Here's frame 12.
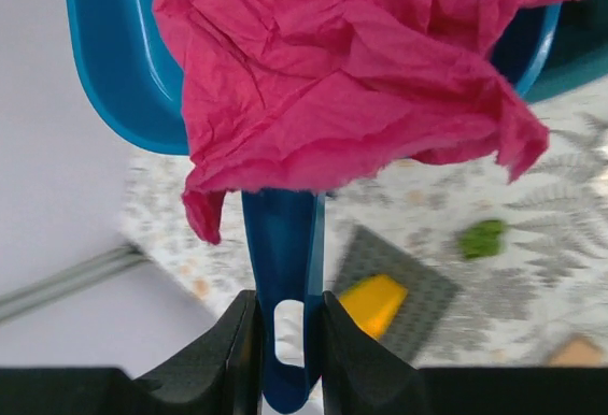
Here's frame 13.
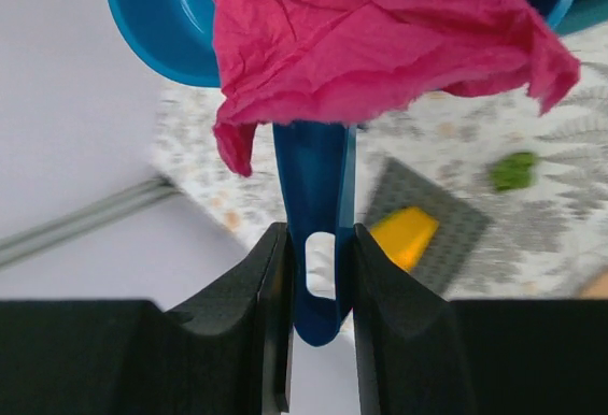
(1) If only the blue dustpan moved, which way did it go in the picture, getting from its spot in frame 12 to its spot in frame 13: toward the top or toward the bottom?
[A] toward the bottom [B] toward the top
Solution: [B] toward the top
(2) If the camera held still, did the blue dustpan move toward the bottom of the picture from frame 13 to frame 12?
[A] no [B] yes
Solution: [B] yes
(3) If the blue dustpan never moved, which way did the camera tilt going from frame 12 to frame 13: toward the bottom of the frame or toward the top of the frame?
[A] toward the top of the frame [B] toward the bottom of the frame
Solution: [B] toward the bottom of the frame
